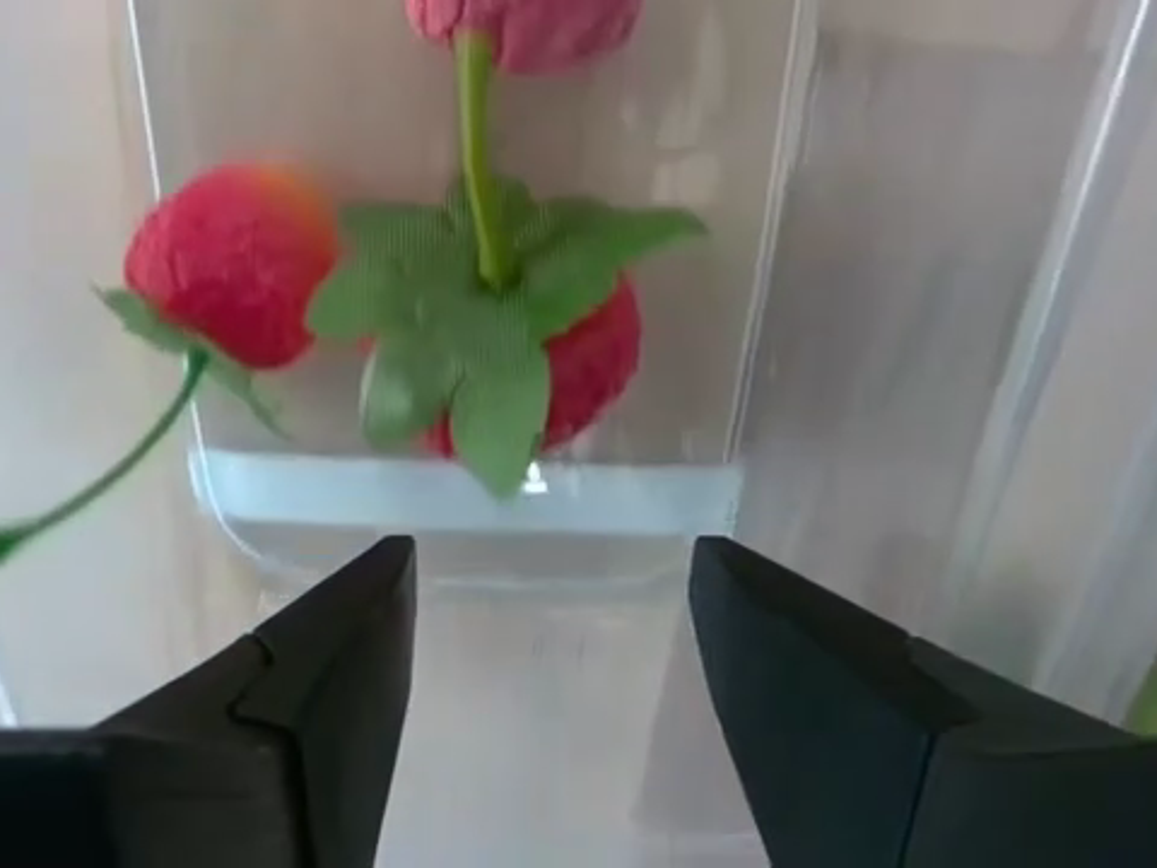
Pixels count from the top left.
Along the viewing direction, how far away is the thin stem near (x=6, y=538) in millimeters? About 120 millimeters
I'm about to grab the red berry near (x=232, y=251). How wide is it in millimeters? About 19 millimeters
